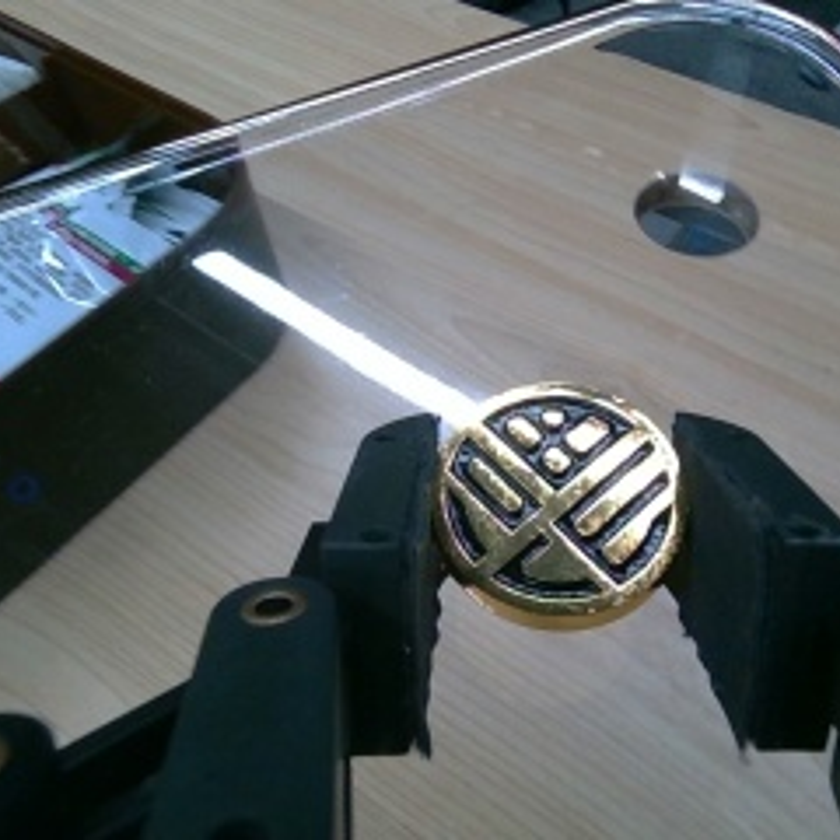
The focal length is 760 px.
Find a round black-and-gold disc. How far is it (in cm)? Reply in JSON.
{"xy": [558, 509], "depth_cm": 9.1}
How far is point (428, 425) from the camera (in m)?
0.10
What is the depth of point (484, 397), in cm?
25.9
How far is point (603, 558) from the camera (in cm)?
8.8
